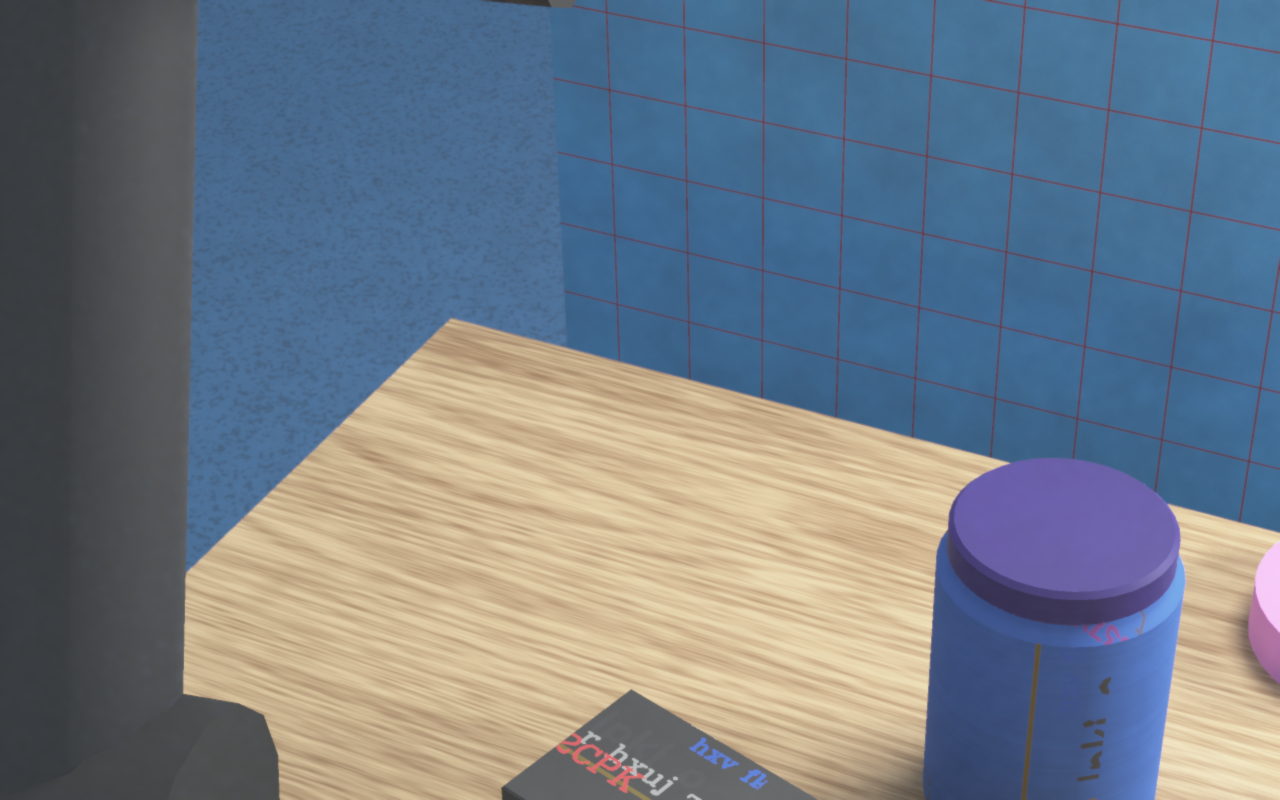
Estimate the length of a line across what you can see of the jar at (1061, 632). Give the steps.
Actual size ≈ 8.5 cm
Opposite edges: (932, 625), (1176, 640)
Size in the image = √((1176 − 932)² + (640 − 625)²) = 244 px
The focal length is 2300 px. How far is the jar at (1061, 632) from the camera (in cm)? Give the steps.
Distance = focal length × actual size / size in the image = 2300 × 8.5 / 244 = 80.1 cm
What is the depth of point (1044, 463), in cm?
84.1
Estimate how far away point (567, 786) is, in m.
0.799
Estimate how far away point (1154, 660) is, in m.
0.806
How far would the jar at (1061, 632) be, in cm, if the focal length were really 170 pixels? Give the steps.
Distance = focal length × actual size / size in the image = 170 × 8.5 / 244 = 5.9 cm
